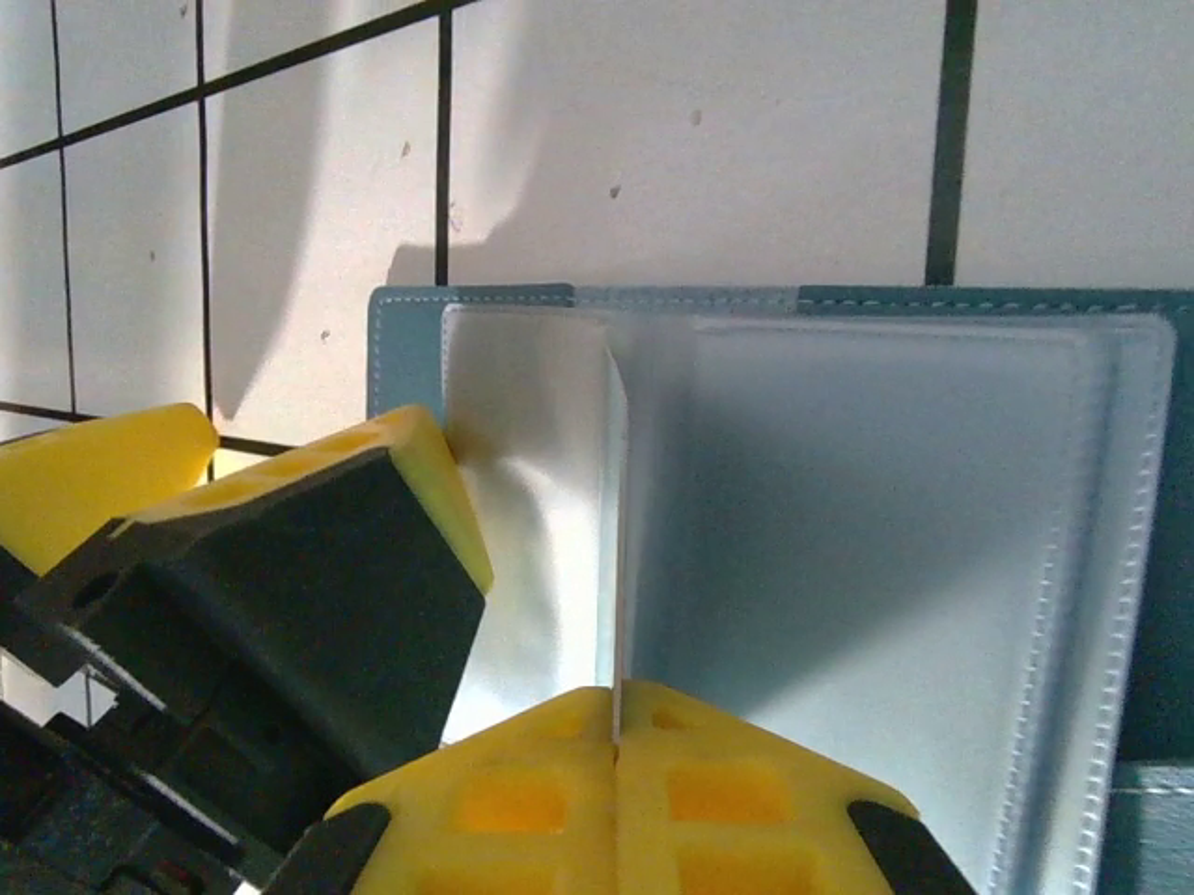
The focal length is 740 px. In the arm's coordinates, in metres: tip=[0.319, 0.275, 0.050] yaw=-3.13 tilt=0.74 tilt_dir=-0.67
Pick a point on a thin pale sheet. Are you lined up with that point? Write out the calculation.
Thin pale sheet: at (612, 523)
Spot straight below the gripper: (737, 656)
Offset right in the image ≈ -0.025 m
Offset up in the image ≈ 0.021 m
Image right, in the arm's axes = (cos(yaw), sin(yaw)) = (cos(-3.13), sin(-3.13)) = (-1.000, -0.012)
Image up, in the arm's axes = (-sin(yaw), cos(yaw)) = (0.012, -1.000)
Move = offset right * image right + offset up * image up = -0.025 * (-1.000, -0.012) + 0.021 * (0.012, -1.000) = (0.025, -0.021) m
Goal = tip + move = (0.319, 0.275) + (0.025, -0.021) = (0.344, 0.254) m
Distance to move = sqrt(0.025^2 + (-0.021)^2) = 0.033 m
Lined up (within 0.02 m)? 0.033 >= 0.02, so no
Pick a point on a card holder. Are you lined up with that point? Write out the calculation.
Card holder: at (896, 539)
Spot straight below the gripper: (737, 656)
Offset right in the image ≈ 0.025 m
Offset up in the image ≈ 0.022 m
Image right, in the arm's axes = (cos(yaw), sin(yaw)) = (cos(-3.13), sin(-3.13)) = (-1.000, -0.012)
Image up, in the arm's axes = (-sin(yaw), cos(yaw)) = (0.012, -1.000)
Move = offset right * image right + offset up * image up = 0.025 * (-1.000, -0.012) + 0.022 * (0.012, -1.000) = (-0.025, -0.022) m
Goal = tip + move = (0.319, 0.275) + (-0.025, -0.022) = (0.294, 0.253) m
Distance to move = sqrt((-0.025)^2 + (-0.022)^2) = 0.033 m
Lined up (within 0.02 m)? 0.033 >= 0.02, so no
